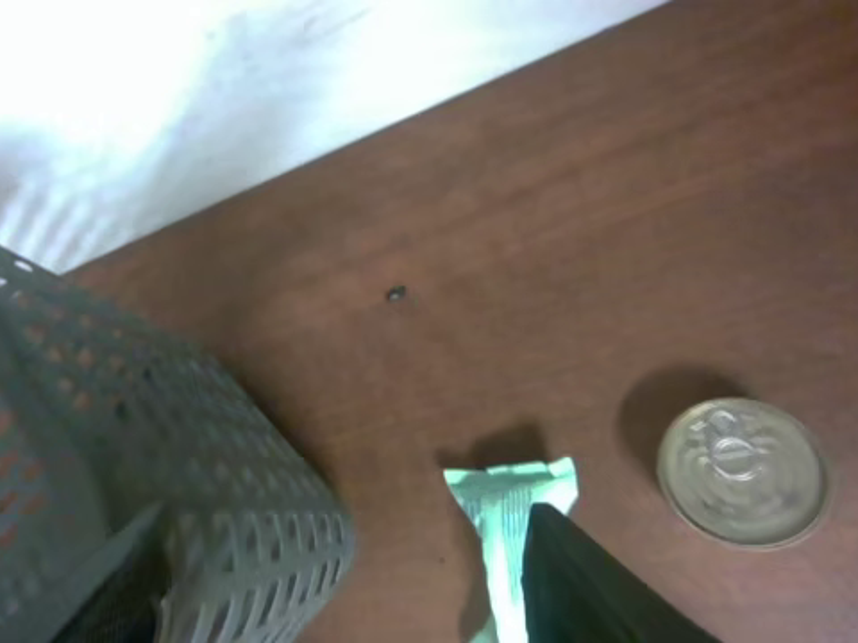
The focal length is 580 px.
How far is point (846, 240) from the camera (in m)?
0.33
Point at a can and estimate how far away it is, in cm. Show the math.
Location: (744, 472)
Endpoints: (722, 540), (767, 405)
Apparent size = sqrt((767 - 722)**2 + (540 - 405)**2) = 142 px
Physical size ~ 7.4 cm
Depth = focal length * physical size / apparent size = 580 * 7.4 / 142 = 30.2 cm
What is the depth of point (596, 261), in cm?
38.5
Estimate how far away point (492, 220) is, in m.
0.42
